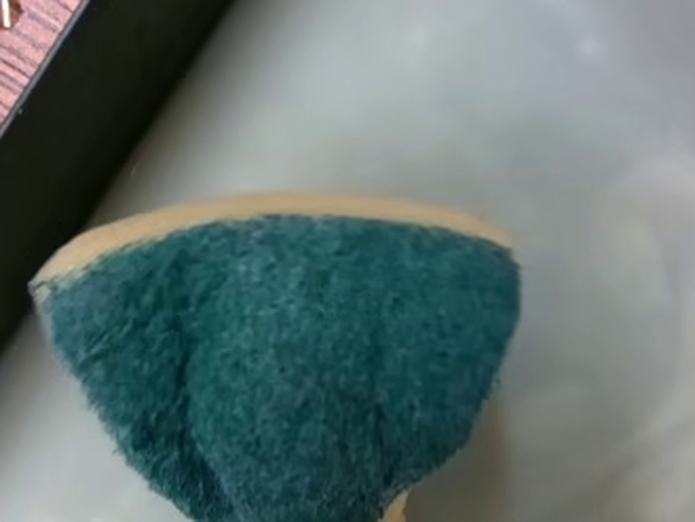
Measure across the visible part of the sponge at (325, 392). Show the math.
Real span ≈ 4.9 cm
Opposite edges: (167, 498), (517, 265)
Span in the image = sqrt((517 - 167)^2 + (498 - 265)^2) = 420 px
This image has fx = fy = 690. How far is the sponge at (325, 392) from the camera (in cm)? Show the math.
Depth = focal length * real span / span in the image = 690 * 4.9 / 420 = 8.1 cm
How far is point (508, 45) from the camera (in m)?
0.146
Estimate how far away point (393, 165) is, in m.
0.146
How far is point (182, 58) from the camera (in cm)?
13.9
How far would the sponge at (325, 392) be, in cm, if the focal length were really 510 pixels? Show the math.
Depth = focal length * real span / span in the image = 510 * 4.9 / 420 = 6.0 cm
